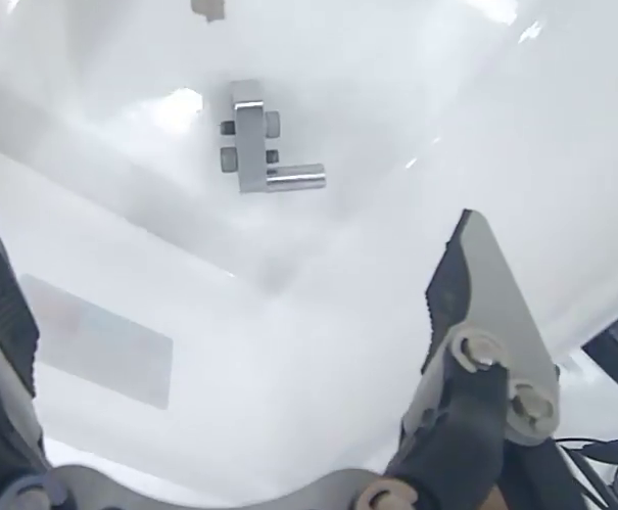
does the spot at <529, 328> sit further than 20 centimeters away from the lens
no
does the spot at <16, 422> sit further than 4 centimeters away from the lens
yes
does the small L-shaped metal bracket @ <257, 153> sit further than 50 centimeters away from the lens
no
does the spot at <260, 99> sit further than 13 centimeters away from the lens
yes
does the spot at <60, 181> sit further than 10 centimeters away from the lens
yes
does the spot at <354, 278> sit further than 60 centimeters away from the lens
no
